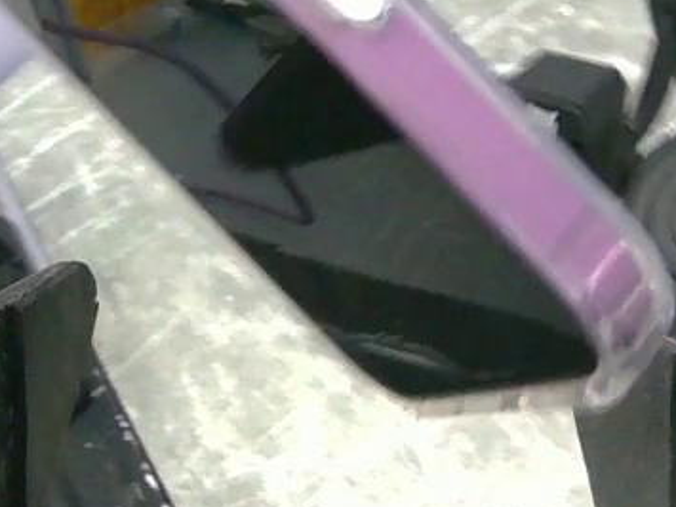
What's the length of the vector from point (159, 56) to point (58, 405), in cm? about 6.1 cm
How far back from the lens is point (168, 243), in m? about 0.505 m
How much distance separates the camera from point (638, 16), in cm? about 41.5 cm
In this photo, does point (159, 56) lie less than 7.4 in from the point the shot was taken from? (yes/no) yes
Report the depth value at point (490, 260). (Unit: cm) about 8.6 cm
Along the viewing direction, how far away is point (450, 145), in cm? about 7.6 cm
